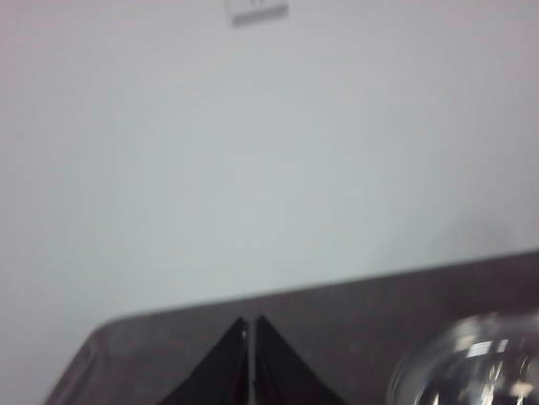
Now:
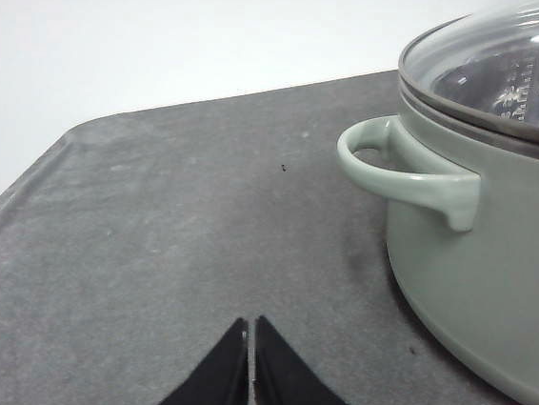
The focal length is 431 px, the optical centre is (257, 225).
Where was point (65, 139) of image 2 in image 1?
[88, 348]
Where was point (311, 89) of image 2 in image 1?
[311, 296]
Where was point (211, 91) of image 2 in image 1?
[223, 298]
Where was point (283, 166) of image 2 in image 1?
hidden
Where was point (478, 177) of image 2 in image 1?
out of view
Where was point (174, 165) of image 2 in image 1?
hidden
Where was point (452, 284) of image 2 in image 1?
out of view
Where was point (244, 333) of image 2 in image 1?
on the gripper
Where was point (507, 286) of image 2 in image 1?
out of view
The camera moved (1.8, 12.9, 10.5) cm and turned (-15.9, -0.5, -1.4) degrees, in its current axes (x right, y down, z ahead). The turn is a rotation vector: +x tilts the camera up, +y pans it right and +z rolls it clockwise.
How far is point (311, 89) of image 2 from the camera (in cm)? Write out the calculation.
In image 1: (311, 296)
Lens distortion: small
Corrected for the turn = (311, 296) rotated by (15.9, 0.5, 1.4) degrees = (314, 177)
Disparity in y = 177 - 89 = 88 px
Pixels from centre = 177 - 225 = -48 px
Depth = (focal length * move down - pixels from centre * move ahead) / disparity = (431 * 12.9 - (-48) * 10.5) / 88 = (5559.9 - (-504)) / 88 = 6063.9 / 88 = 68.9 cm
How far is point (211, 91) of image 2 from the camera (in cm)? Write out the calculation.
In image 1: (223, 298)
Lens distortion: small
Corrected for the turn = (223, 298) rotated by (15.9, 0.5, 1.4) degrees = (227, 177)
Disparity in y = 177 - 91 = 86 px
Pixels from centre = 177 - 225 = -48 px
Depth = (focal length * move down - pixels from centre * move ahead) / disparity = (431 * 12.9 - (-48) * 10.5) / 86 = (5559.9 - (-504)) / 86 = 6063.9 / 86 = 70.5 cm
